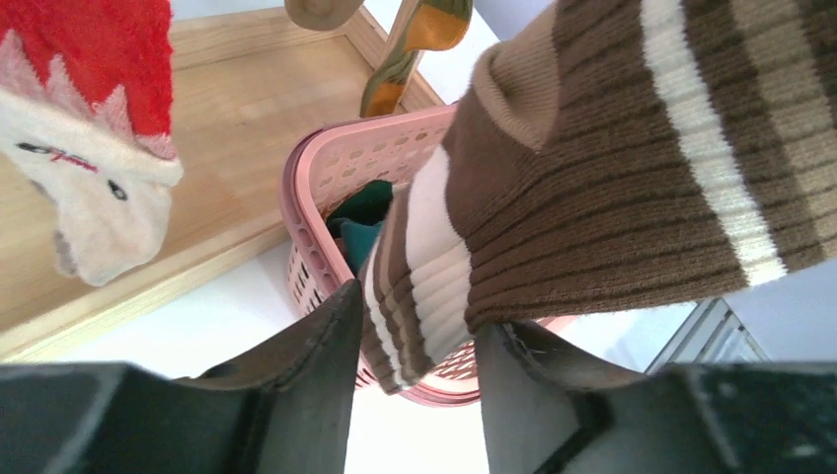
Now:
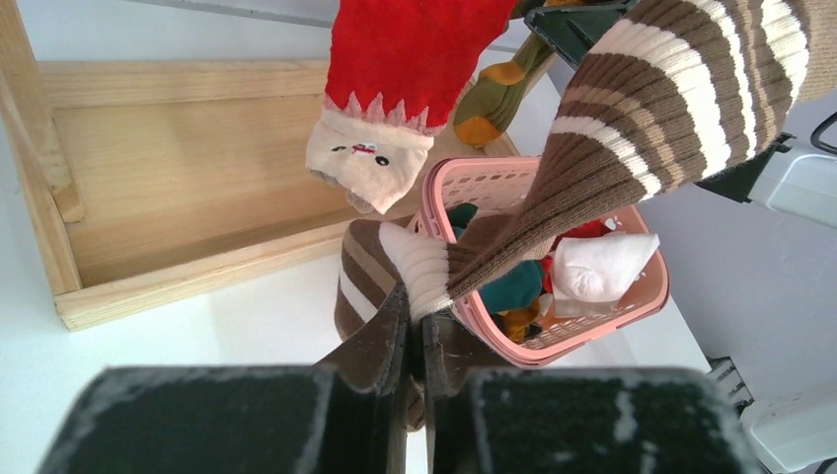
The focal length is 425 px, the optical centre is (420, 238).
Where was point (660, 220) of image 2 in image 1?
hidden
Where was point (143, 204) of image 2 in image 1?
out of view
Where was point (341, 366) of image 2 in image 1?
on the gripper
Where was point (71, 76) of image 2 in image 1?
out of view
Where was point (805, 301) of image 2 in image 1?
hidden
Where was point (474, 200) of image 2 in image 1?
[385, 175]
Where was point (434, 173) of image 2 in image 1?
[297, 158]
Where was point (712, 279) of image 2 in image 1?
hidden
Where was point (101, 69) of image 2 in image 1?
out of view
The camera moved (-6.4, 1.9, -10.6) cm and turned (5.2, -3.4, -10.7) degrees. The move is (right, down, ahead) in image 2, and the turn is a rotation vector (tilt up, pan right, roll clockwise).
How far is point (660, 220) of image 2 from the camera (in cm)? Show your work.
Same point in image 1: hidden, so can't triangulate
Estimated depth ≈ 82.6 cm
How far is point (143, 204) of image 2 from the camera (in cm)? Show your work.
Same point in image 1: out of view, so can't triangulate
Estimated depth ≈ 41.4 cm
